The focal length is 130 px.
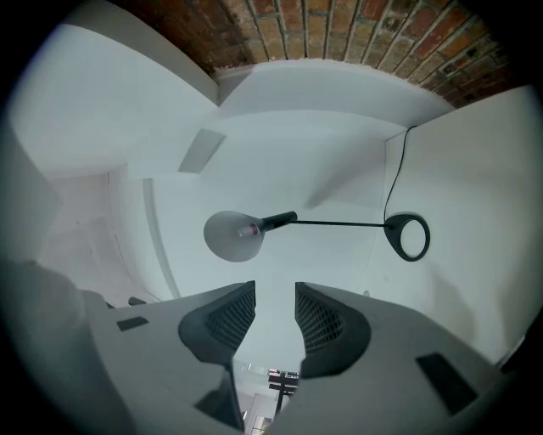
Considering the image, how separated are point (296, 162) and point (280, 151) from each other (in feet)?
0.257

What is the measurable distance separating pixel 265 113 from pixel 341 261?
25.75 inches

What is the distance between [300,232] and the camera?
0.535 metres

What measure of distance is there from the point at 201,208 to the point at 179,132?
1.200 feet

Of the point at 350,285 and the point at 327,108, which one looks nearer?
the point at 327,108

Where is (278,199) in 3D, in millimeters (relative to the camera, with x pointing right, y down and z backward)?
(15, -84, -520)

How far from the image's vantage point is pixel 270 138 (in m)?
0.459

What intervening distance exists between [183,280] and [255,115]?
44.67 inches

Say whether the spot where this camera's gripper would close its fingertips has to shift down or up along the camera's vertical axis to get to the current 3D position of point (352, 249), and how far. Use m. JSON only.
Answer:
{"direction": "down", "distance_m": 0.078}

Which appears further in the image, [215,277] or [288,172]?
[215,277]

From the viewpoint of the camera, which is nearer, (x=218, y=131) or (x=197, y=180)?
(x=218, y=131)

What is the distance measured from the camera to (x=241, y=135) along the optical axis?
18.48 inches

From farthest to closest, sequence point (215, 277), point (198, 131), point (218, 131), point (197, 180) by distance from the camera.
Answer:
point (215, 277)
point (197, 180)
point (218, 131)
point (198, 131)

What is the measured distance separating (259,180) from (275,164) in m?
0.093

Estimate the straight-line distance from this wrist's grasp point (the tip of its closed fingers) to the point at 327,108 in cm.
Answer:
43.2

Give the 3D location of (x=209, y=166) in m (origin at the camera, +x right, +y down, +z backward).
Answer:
(-0.308, -0.250, -0.541)

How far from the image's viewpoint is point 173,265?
2.584 ft

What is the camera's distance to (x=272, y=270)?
608 millimetres

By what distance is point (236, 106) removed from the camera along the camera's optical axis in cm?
31.6

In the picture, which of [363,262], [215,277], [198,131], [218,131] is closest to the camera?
[198,131]

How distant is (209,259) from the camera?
67.9cm

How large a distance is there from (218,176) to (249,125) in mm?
262

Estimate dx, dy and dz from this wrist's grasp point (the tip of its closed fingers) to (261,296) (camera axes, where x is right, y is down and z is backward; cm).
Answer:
(-7.0, 39.4, -56.4)

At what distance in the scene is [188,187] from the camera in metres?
0.591

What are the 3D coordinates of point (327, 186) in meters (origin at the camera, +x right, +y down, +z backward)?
(0.204, -0.130, -0.470)

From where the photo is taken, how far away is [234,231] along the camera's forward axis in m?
0.334

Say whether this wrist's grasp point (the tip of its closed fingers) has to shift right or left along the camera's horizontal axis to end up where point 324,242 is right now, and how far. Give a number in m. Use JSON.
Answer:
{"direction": "right", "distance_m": 0.221}
